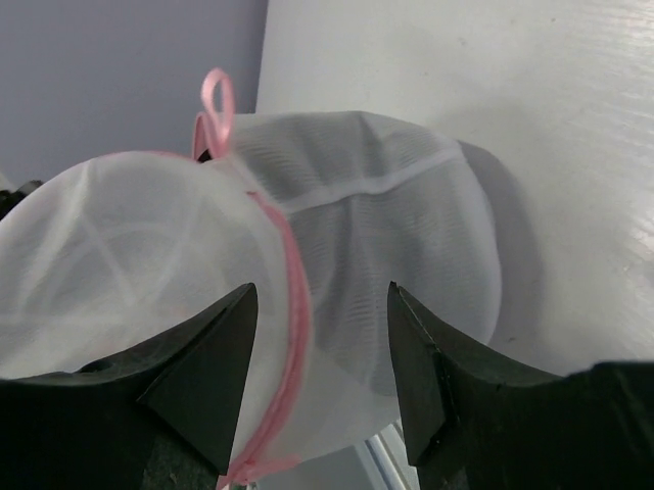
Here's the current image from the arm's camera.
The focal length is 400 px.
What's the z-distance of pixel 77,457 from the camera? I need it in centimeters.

5.3 cm

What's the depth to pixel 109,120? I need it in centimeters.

61.1 cm

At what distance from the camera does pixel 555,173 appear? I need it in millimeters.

190 mm

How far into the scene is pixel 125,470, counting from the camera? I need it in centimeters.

6.3 cm

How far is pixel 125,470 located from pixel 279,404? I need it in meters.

0.093 m

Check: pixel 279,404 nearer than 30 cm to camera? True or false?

True

